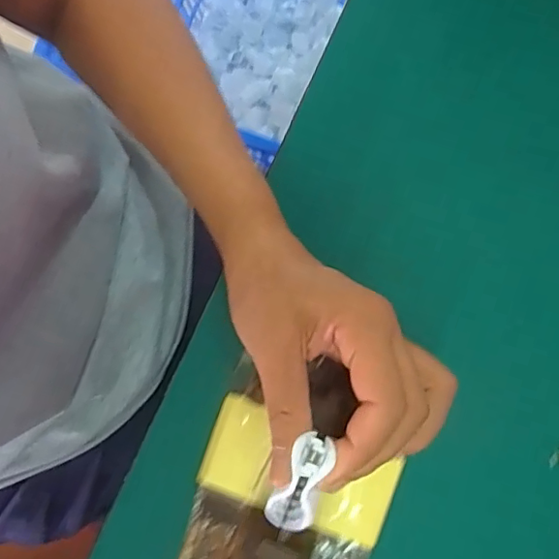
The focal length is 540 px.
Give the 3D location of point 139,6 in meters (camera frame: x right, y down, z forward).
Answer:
(-0.080, -0.160, 0.320)

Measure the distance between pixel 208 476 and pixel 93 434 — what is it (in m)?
0.163

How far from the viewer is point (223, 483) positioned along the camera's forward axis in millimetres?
316

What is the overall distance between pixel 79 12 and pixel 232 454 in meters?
0.274

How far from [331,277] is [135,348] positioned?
0.225 meters

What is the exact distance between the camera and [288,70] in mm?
954

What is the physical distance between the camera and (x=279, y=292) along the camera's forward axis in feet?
0.864

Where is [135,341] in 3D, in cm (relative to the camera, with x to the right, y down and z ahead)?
(-10.9, 4.7, 43.1)

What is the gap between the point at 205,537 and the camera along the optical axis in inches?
12.39

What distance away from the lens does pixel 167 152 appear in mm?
306

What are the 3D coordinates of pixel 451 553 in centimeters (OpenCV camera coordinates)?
(12.9, 20.1, 39.4)

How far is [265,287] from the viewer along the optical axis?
26.7 centimetres

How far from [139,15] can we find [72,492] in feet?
1.179

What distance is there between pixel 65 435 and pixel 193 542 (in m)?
0.160

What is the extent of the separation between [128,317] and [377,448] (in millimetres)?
242

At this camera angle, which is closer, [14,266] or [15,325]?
[14,266]

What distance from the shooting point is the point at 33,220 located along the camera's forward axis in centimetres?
27.7

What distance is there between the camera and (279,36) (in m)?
1.039

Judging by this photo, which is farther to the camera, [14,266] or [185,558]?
[185,558]

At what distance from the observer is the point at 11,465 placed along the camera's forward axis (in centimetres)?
41.9
